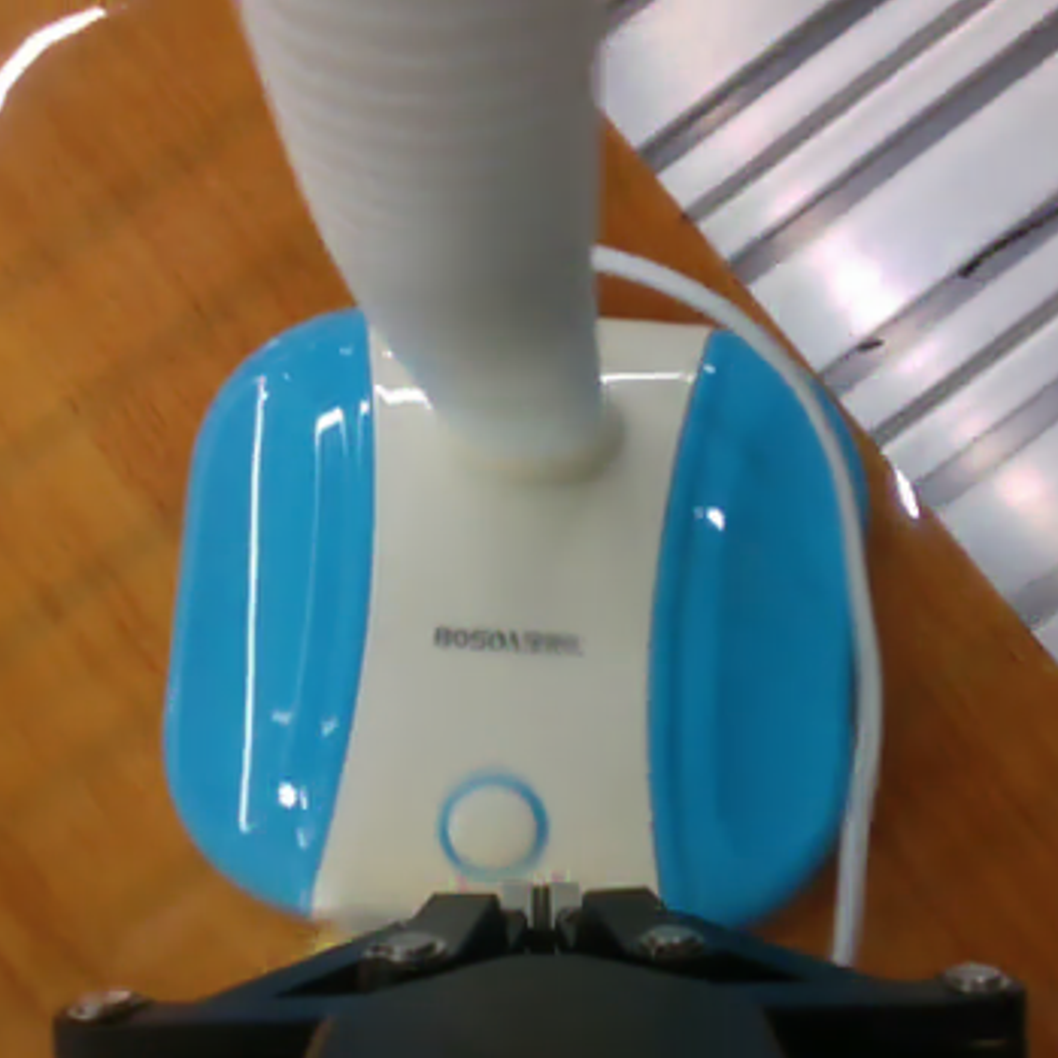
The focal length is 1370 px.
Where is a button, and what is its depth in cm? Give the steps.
Pixel: (492, 813)
Edges: (441, 827), (544, 827)
Apparent span = 544 - 441 = 103 px
Actual span ≈ 2.5 cm
Distance from the camera = focal length × actual span / apparent span = 1370 × 2.5 / 103 = 33.3 cm
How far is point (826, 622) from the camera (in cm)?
33.7
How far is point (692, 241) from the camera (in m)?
0.367
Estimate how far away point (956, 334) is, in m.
0.368
